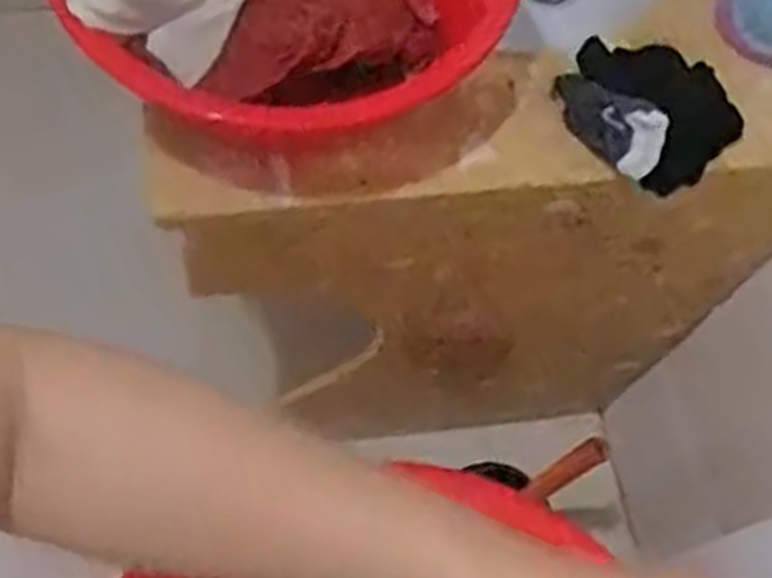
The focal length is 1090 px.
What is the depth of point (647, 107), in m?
0.749
